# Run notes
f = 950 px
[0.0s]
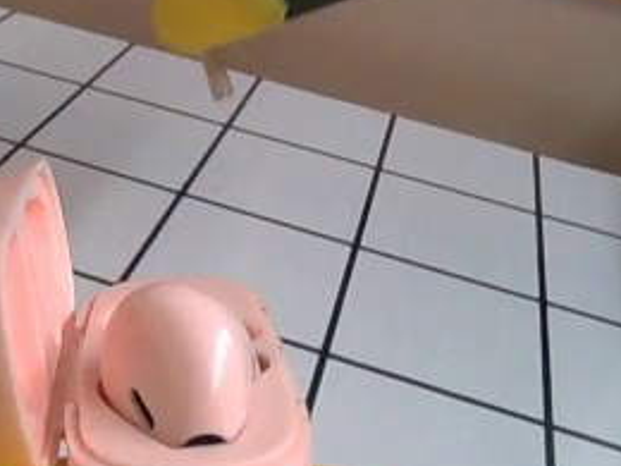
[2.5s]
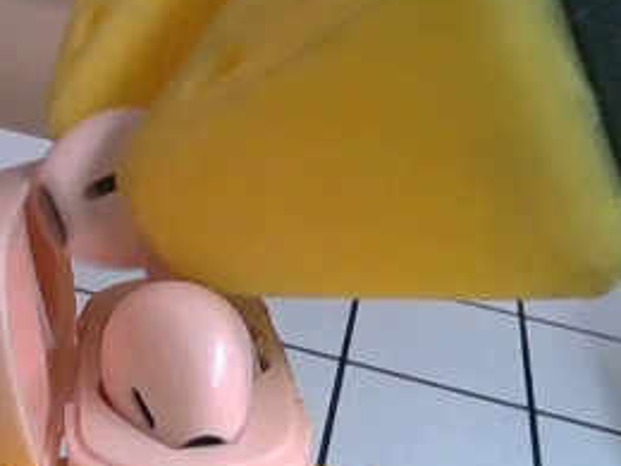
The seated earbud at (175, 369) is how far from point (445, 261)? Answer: About 2.3 centimetres
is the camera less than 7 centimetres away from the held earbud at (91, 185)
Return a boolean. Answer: False
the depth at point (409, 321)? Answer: About 57.7 centimetres
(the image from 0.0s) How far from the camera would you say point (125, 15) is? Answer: About 75.7 centimetres
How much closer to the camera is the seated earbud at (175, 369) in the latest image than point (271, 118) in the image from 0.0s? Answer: 56.8 centimetres
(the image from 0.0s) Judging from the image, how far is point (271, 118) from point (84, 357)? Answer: About 56.9 centimetres
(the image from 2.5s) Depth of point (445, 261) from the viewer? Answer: About 7.7 centimetres
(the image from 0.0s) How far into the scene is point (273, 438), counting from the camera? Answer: About 7.5 centimetres
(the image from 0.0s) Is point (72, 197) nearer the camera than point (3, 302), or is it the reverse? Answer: Point (3, 302)
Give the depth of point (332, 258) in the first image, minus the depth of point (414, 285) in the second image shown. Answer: 42.8 centimetres
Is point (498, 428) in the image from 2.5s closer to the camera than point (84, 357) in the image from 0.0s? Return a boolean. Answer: False
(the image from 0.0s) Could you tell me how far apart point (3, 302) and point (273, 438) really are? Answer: About 2.3 centimetres
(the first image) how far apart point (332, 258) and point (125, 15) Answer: About 35.5 centimetres
